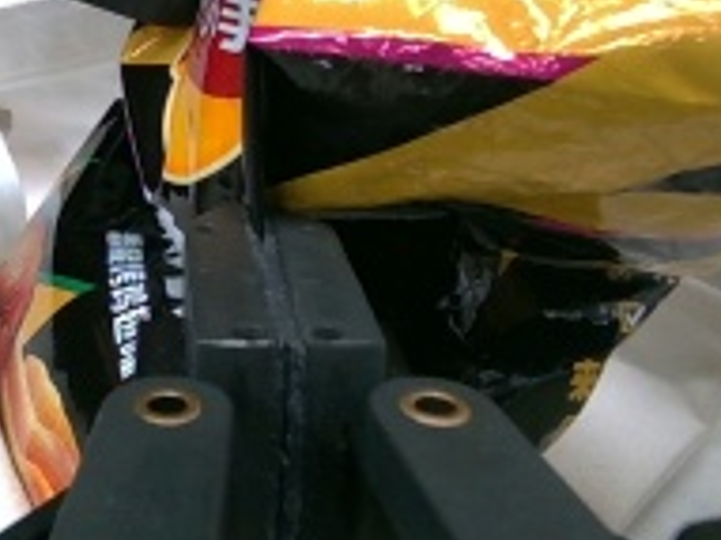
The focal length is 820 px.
Between the point at (x=149, y=228) and the point at (x=688, y=62), which is at greater depth?
Of the point at (x=149, y=228) and the point at (x=688, y=62), the more distant from the viewpoint is the point at (x=149, y=228).
is the point at (x=560, y=356) further away than 3 inches from cam
Answer yes or no.
yes
camera distance: the point at (x=719, y=458) less than the point at (x=54, y=168)? Answer yes or no.
yes
